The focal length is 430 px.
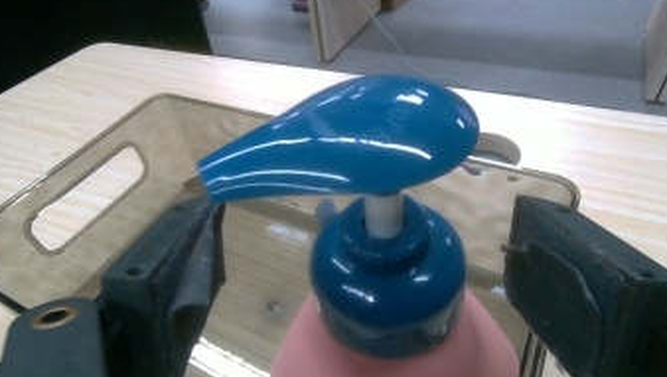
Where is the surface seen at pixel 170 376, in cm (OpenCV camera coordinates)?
(-2.7, 3.1, 7.0)

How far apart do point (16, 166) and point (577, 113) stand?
493 millimetres

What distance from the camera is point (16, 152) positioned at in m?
0.41

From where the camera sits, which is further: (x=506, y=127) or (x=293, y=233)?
(x=506, y=127)

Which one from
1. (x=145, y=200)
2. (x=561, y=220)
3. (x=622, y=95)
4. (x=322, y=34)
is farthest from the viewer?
(x=322, y=34)

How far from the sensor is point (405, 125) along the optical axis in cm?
6.2

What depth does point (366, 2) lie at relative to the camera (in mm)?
2030

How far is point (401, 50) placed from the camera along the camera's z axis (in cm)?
191.8

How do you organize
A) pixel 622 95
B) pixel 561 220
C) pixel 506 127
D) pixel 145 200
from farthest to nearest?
1. pixel 622 95
2. pixel 506 127
3. pixel 145 200
4. pixel 561 220

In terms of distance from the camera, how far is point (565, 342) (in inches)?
3.14

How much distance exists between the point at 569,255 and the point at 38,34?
4.561ft

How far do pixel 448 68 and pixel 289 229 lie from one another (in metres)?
1.65

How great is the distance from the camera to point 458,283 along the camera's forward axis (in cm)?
9.6

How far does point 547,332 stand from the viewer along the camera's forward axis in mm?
85

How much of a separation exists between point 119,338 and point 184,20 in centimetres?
153.3

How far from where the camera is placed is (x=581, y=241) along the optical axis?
0.250ft

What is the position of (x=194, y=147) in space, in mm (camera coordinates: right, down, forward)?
(-104, -31, 319)

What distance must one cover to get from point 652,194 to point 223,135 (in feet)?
0.93

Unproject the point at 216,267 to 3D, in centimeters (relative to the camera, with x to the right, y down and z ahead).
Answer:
(-2.5, 1.7, 9.1)

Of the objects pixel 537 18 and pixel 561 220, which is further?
pixel 537 18

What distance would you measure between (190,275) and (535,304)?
0.07 m

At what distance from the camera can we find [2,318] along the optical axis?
264 millimetres
